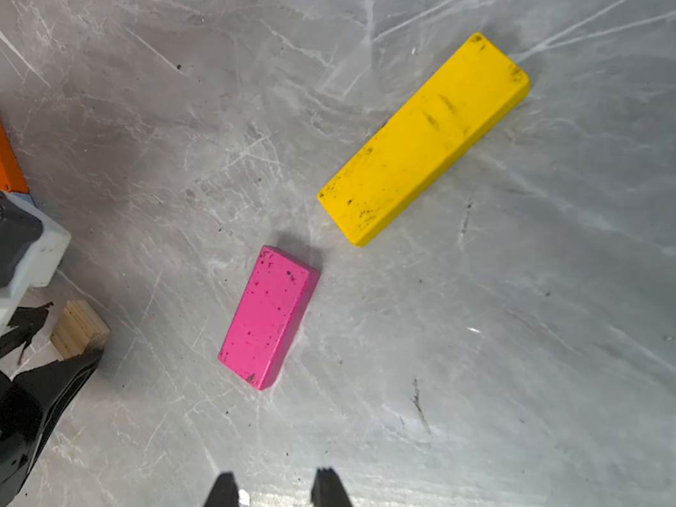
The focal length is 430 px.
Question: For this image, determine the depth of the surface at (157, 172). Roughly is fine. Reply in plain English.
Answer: The camera sees the surface at (157, 172) at a depth of 25 cm.

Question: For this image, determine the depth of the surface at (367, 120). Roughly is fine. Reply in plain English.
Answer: The camera sees the surface at (367, 120) at a depth of 21 cm.

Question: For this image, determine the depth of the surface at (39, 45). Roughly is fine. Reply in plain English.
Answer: The camera sees the surface at (39, 45) at a depth of 30 cm.

